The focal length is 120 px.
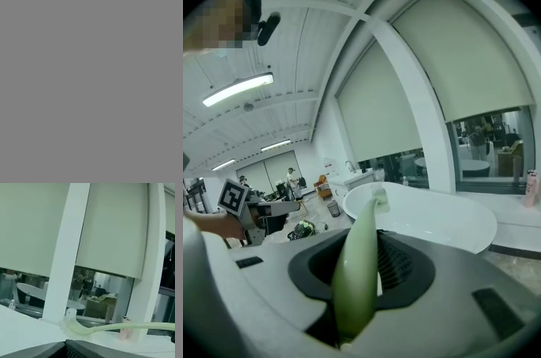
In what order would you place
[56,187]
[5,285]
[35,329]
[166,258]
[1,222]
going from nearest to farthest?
[35,329] < [1,222] < [56,187] < [5,285] < [166,258]

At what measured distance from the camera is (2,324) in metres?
0.806

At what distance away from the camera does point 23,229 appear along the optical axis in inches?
43.27

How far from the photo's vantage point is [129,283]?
153.1 cm

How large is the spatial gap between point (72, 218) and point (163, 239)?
975 millimetres

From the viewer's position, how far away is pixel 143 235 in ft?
4.458

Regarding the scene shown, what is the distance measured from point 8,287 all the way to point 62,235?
1116 millimetres

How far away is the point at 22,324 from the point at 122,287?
1.251m

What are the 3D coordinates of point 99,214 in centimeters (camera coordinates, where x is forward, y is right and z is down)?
(126.9, 13.5, -61.0)

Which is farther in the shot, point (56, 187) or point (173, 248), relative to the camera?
point (173, 248)

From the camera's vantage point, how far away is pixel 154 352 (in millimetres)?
1149

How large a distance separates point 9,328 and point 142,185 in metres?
2.264

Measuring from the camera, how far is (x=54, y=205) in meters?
1.165

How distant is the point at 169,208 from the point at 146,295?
1.288 metres

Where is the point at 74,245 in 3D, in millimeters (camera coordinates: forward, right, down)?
(1064, -114, -226)

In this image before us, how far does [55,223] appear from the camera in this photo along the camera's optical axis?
1161 millimetres

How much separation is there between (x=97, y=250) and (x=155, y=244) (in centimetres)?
63.8

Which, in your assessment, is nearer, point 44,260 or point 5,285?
point 44,260

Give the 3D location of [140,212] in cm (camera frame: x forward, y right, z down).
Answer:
(136.8, 65.9, -70.6)

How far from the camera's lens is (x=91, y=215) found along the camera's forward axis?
125.4 centimetres

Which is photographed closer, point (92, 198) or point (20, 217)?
point (20, 217)

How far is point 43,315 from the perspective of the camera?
98.3cm

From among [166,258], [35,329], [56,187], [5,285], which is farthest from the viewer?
[166,258]
